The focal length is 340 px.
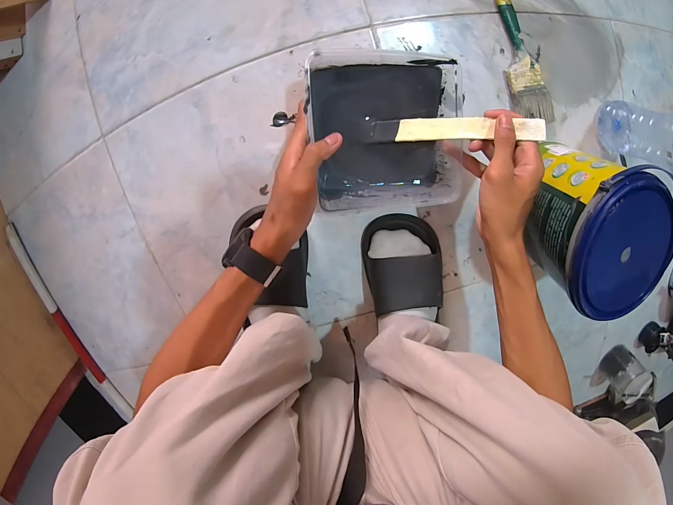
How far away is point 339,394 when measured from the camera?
0.387 meters

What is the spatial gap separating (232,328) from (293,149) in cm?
19.5

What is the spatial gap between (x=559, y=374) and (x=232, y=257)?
372 millimetres

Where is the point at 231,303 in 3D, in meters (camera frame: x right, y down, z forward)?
(-0.106, 0.050, 0.328)

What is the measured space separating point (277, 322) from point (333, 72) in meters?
0.265

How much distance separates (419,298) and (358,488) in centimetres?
25.6

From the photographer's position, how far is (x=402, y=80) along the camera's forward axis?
1.118 ft

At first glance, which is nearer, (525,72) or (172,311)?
(525,72)

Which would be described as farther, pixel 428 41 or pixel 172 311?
pixel 172 311

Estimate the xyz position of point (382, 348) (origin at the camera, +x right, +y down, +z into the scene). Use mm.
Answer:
(58, 121, 415)

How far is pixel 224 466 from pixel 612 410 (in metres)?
0.982

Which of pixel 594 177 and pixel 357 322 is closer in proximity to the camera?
pixel 594 177

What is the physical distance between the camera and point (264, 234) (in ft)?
1.089

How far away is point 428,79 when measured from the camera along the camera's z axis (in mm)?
338

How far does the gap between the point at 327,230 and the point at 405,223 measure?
0.105 metres

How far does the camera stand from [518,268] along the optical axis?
29.9 cm

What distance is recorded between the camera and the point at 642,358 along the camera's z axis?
0.614 m

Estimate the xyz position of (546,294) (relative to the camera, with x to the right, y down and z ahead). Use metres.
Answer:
(0.384, 0.074, 0.535)

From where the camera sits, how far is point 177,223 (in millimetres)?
448

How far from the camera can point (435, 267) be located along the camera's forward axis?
450 millimetres

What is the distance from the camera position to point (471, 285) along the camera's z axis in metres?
0.507

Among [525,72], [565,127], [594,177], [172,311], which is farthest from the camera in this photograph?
[172,311]

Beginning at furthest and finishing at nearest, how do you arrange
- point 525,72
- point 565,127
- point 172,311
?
point 172,311 → point 565,127 → point 525,72
